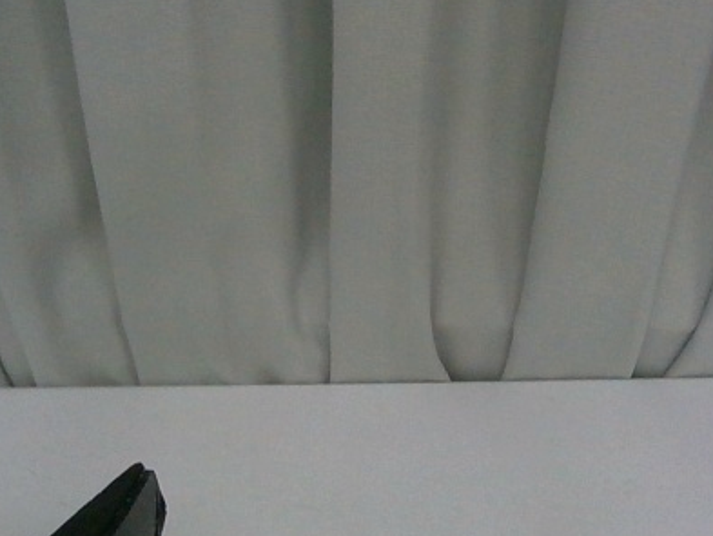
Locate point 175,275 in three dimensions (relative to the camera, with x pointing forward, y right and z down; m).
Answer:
(0.473, -0.118, 0.005)

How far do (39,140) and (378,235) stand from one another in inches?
8.29

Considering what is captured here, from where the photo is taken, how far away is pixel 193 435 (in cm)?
49.6

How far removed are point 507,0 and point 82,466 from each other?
1.271ft

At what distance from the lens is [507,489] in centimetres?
44.8

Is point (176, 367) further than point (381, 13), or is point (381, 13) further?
point (176, 367)

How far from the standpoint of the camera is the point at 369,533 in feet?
1.371

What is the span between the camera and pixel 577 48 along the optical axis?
1.281 ft

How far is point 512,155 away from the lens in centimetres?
44.4

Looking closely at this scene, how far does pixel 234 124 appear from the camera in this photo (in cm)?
42.2

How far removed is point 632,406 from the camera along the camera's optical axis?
1.701 feet

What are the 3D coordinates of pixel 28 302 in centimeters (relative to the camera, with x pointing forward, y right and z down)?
(48.7, -22.2, 2.3)

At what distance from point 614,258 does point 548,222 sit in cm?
5.3

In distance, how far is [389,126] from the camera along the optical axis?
410 millimetres

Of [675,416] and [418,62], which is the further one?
[675,416]

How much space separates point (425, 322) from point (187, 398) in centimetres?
18.5

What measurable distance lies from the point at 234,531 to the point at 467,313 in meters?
0.211

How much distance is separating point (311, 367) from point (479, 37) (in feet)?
0.853

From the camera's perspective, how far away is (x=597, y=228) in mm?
447

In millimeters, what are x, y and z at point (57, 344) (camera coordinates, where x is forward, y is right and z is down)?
(516, -215, 55)

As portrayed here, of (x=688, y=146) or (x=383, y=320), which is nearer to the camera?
(x=688, y=146)
